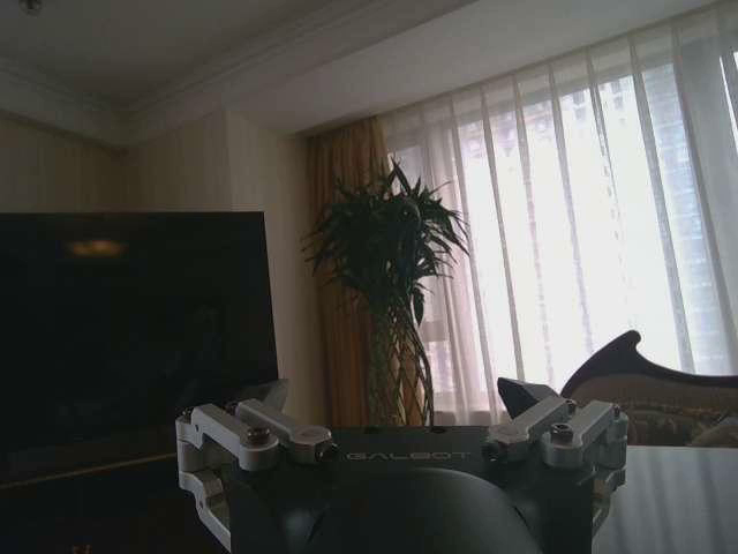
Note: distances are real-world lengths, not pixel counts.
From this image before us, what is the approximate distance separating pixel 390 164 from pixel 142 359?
5.683 ft

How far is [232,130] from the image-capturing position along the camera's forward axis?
232.4 cm

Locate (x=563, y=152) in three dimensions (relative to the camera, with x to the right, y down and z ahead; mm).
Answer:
(1008, -683, 2359)

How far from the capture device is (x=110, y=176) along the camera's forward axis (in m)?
2.599

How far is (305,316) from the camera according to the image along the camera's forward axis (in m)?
2.691

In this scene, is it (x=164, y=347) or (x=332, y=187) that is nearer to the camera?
(x=164, y=347)

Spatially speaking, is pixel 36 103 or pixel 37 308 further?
pixel 36 103

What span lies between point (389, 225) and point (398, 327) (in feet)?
1.530

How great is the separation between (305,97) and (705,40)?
191.9cm

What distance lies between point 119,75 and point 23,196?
30.35 inches

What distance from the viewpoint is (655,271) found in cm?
215.9

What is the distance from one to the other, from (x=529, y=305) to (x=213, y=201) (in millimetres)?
1734

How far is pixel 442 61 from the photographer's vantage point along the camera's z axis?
7.013 feet

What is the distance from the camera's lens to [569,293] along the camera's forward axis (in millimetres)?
2322

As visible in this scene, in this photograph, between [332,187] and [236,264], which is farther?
[332,187]

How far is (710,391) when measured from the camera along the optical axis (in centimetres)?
154.1

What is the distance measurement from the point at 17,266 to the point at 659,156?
9.446ft

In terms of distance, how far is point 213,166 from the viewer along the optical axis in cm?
232.2

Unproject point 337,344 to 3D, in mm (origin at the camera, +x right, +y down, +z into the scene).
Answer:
(-199, 366, 2733)

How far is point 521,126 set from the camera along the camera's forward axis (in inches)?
96.76

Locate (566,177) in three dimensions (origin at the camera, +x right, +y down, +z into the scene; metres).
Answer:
(1.019, -0.552, 2.343)
